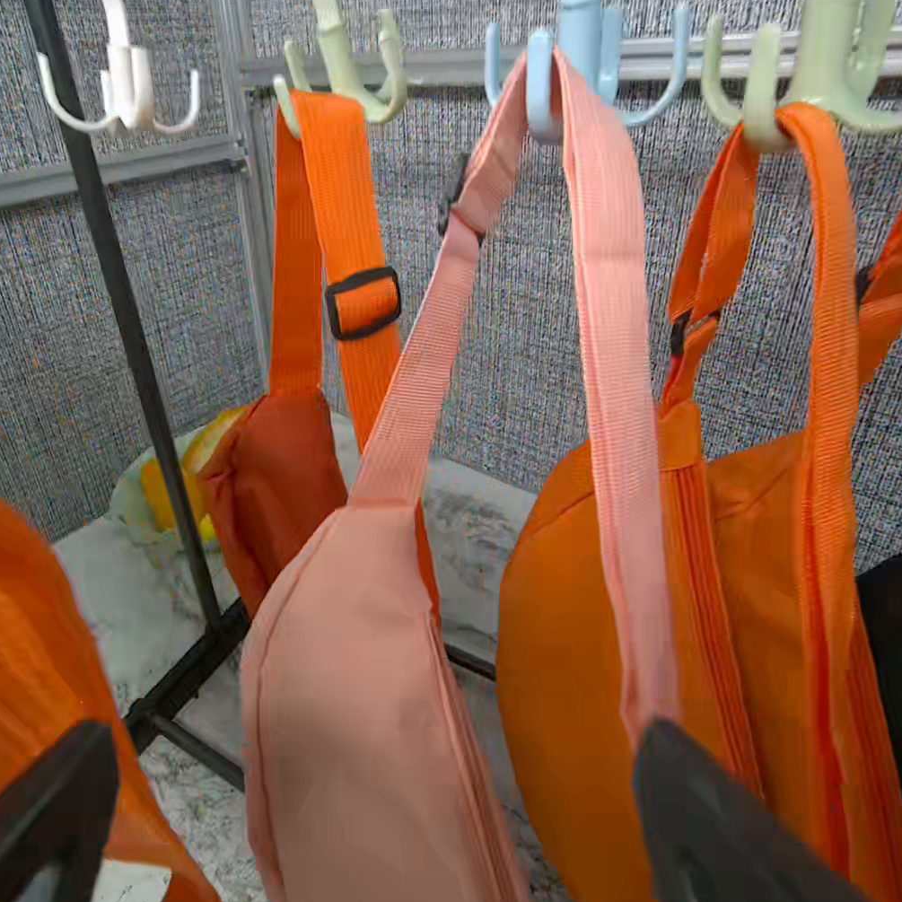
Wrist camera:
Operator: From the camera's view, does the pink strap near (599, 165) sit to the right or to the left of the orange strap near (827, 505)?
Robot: left
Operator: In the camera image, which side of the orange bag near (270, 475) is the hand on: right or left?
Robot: right
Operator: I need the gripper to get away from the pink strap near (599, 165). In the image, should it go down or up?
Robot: down
